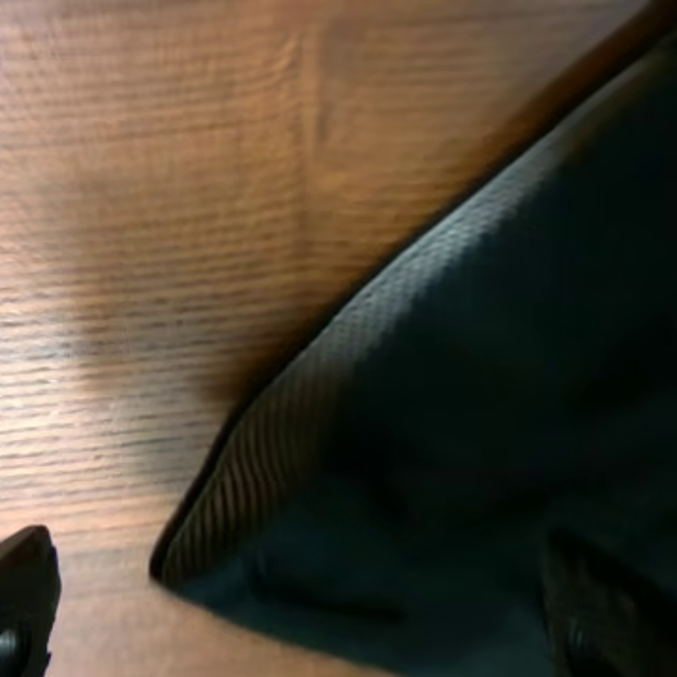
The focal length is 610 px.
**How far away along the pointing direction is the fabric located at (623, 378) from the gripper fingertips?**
roughly 3.3 centimetres

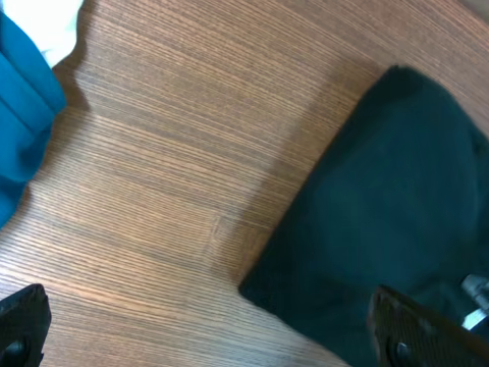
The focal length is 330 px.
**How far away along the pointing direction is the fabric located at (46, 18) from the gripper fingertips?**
roughly 16.5 centimetres

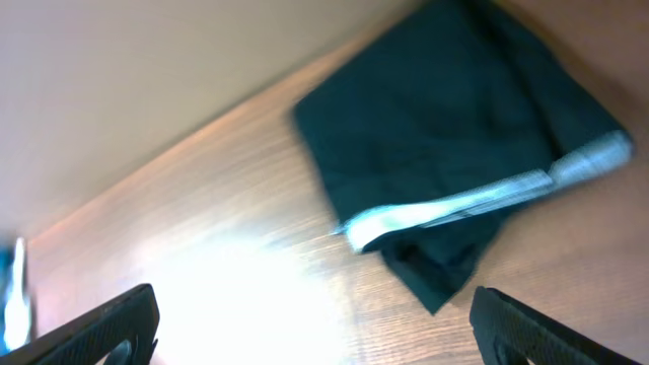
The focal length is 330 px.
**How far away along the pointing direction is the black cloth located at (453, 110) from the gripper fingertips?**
roughly 22.0 centimetres

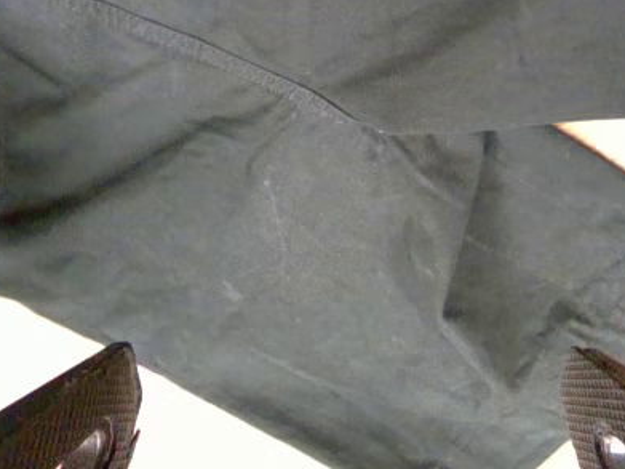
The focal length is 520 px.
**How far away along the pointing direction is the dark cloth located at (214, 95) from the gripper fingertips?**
roughly 19.0 centimetres

